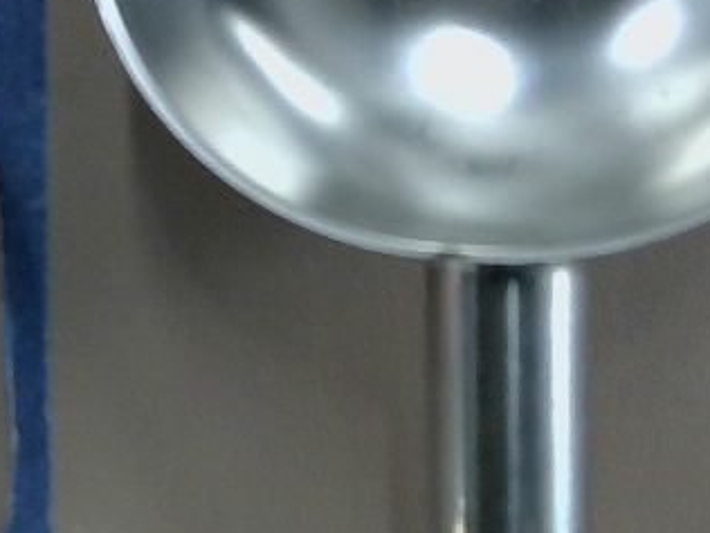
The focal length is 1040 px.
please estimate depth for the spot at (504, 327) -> 4.4 in
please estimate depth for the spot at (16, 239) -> 6.6 in
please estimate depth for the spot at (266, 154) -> 5.1 in
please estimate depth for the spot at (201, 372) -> 6.6 in
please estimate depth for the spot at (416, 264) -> 6.4 in
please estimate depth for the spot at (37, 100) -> 6.5 in
